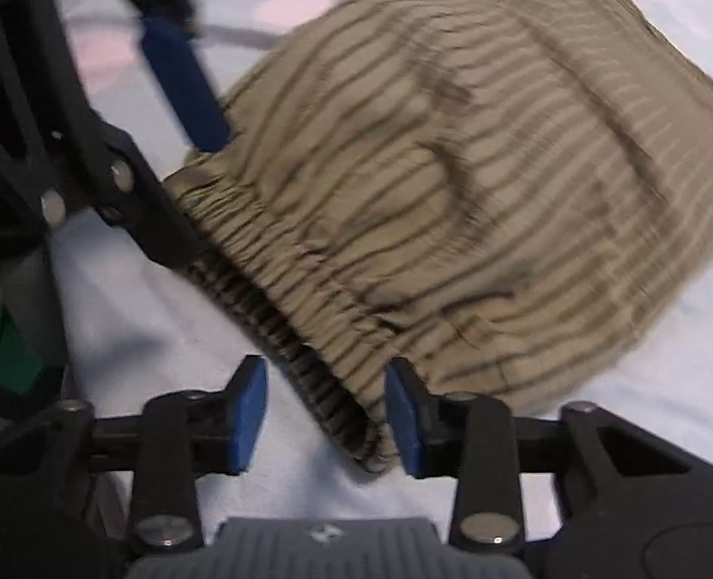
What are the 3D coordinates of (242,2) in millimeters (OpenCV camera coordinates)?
(-67, -173, 297)

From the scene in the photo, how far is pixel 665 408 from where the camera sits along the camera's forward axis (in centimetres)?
23.8

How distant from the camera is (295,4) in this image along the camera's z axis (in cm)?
30.6

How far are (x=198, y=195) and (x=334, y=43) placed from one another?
0.316 feet

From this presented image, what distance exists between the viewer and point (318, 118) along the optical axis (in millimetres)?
224

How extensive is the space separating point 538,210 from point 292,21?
0.188m

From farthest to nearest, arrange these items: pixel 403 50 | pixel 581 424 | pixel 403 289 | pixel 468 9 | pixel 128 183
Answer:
1. pixel 468 9
2. pixel 403 50
3. pixel 403 289
4. pixel 128 183
5. pixel 581 424

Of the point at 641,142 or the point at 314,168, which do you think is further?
the point at 641,142

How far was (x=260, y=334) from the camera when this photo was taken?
0.685 ft

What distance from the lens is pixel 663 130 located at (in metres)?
0.281

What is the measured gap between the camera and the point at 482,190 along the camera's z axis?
0.207 metres

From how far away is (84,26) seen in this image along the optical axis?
263 mm

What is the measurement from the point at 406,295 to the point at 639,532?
14.4 cm

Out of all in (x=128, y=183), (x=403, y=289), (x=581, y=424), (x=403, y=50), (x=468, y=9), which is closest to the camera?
(x=581, y=424)

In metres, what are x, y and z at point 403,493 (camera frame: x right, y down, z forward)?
(0.018, 0.076, 0.197)

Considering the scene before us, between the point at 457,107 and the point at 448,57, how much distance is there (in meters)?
0.032

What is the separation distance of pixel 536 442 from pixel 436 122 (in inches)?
6.54

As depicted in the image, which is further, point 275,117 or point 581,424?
point 275,117

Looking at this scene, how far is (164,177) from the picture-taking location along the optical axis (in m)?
0.233

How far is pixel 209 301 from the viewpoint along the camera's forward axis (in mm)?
214

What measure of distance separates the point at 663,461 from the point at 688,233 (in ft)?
0.744

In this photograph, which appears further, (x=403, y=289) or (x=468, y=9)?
(x=468, y=9)

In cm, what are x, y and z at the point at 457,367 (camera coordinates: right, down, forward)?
(3.7, 2.9, 19.9)
